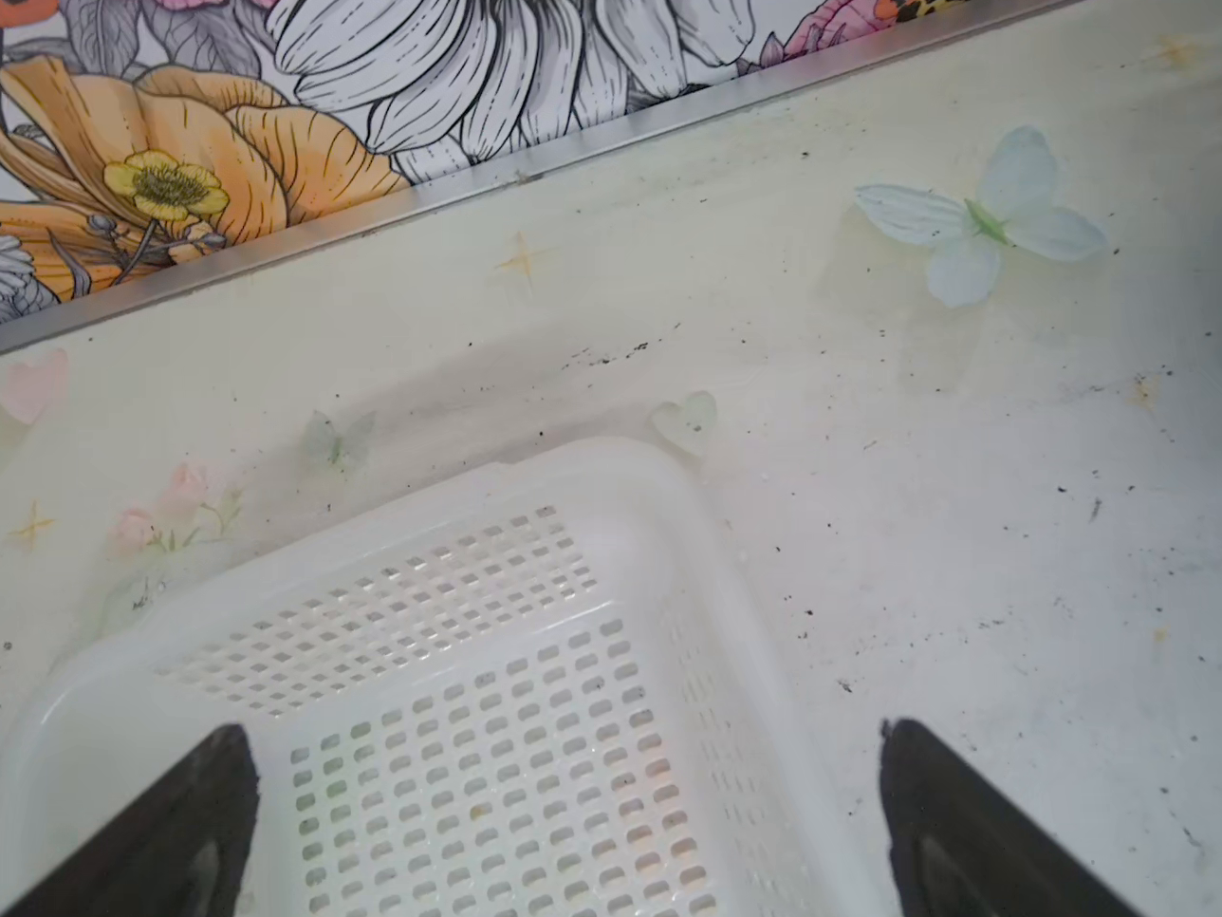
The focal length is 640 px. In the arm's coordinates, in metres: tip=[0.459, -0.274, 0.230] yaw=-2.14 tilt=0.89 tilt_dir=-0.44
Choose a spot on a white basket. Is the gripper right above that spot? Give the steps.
White basket: at (546, 806)
Where the gripper would land: (642, 722)
Gap right in the picture ≈ -0.044 m
Gap up in the picture ≈ -0.031 m
Picture right, in the arm's axes = (cos(yaw), sin(yaw)) = (cos(-2.14), sin(-2.14)) = (-0.539, -0.842)
Picture up, in the arm's axes = (-sin(yaw), cos(yaw)) = (0.842, -0.539)
Move = gap right × picture right + gap up × picture up = -0.044 × (-0.539, -0.842) + (-0.031) × (0.842, -0.539) = (-0.002, 0.054) m
New position = tip + move = (0.459, -0.274) + (-0.002, 0.054) = (0.457, -0.220) m
Distance to move = √((-0.002)² + 0.054²) = 0.054 m
Lined up (within 0.02 m)? 0.054 ≥ 0.02, so no
